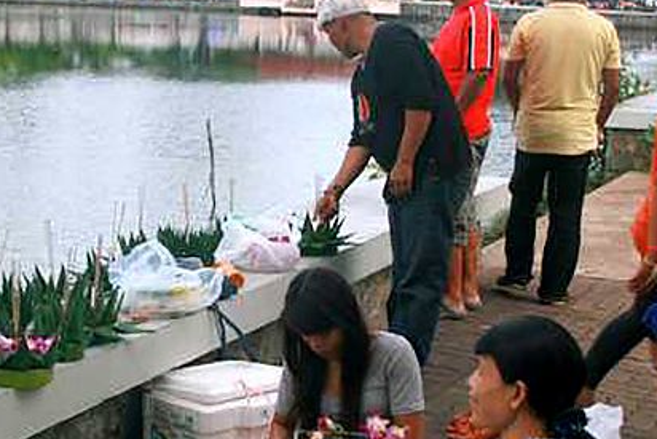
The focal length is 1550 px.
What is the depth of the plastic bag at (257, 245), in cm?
566.4
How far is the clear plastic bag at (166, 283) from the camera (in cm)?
496.9
